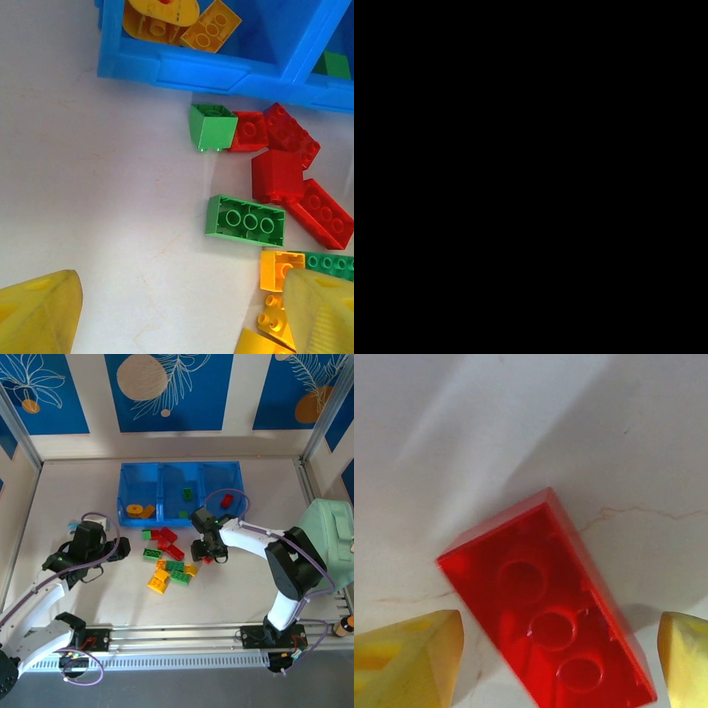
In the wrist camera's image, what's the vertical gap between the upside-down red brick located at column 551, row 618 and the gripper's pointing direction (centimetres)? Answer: 0.7 centimeters up
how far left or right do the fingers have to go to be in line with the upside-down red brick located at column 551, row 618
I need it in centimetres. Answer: 0.3 centimeters to the left
